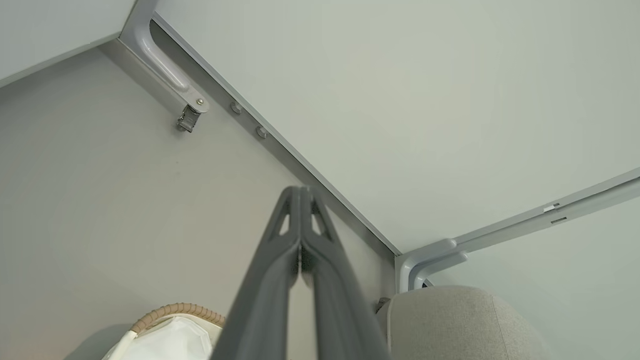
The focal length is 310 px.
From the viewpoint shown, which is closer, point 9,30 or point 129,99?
point 9,30

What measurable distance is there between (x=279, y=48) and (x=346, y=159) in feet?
1.073

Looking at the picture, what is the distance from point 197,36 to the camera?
727 millimetres

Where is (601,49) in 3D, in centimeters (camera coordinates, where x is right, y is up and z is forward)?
(51.9, 24.0, 59.3)

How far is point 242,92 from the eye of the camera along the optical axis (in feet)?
2.596

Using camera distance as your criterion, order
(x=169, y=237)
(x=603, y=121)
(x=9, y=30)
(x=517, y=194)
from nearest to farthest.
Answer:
(x=9, y=30), (x=169, y=237), (x=603, y=121), (x=517, y=194)

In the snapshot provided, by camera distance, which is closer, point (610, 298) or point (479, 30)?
point (479, 30)

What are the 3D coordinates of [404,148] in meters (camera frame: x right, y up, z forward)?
(0.212, 0.080, 0.797)

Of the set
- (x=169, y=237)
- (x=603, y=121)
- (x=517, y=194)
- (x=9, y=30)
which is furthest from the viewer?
(x=517, y=194)

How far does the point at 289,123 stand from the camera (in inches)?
32.16

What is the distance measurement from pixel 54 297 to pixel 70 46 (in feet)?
1.341

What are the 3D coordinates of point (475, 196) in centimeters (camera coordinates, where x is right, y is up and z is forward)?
(41.1, -4.6, 84.0)

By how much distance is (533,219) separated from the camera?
0.854 meters

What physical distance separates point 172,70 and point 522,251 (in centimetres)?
105.2

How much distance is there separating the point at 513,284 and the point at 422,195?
18.51 inches

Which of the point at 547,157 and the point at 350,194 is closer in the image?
the point at 547,157

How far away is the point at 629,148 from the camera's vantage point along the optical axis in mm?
693

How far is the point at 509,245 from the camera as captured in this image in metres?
0.913

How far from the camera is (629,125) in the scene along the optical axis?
66.4 cm

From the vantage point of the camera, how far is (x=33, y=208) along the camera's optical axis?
40.5 cm

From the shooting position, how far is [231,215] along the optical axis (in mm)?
684

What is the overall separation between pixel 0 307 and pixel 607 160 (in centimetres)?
114.6

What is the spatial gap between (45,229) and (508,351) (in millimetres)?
802
